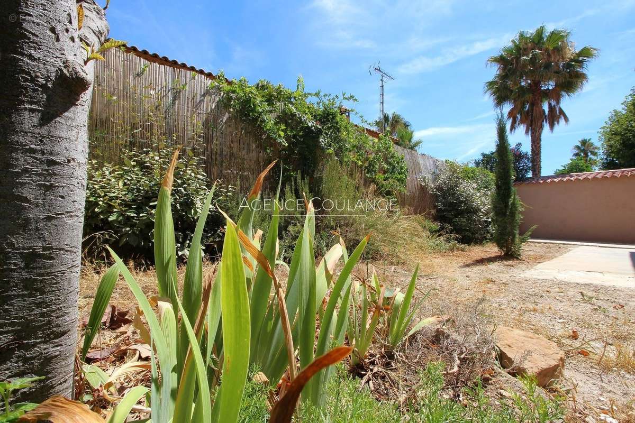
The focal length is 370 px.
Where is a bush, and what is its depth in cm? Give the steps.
Position in the image: (312, 130)
Endpoints: (213, 83), (406, 176)
Size in the image = √((406 − 213)² + (176 − 83)²) = 214 px
True size ≈ 283.5 cm
Distance = focal length × true size / size in the image = 370 × 283.5 / 214 = 490.2 cm
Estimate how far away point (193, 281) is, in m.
1.406
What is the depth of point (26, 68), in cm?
119.3
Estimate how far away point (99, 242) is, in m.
3.189
